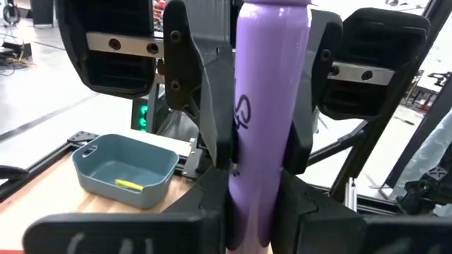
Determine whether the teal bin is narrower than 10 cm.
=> Nope
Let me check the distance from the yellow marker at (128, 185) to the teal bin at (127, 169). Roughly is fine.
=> Approximately 9 cm
